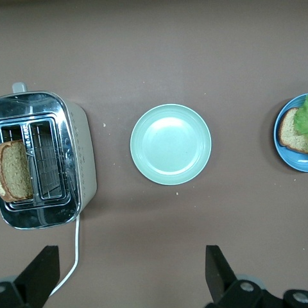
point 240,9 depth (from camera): 61.6 centimeters
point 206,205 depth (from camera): 64.7 centimeters
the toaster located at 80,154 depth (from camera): 48.2 centimeters
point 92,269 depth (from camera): 64.4 centimeters
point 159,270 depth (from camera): 65.4 centimeters
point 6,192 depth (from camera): 40.0 centimeters
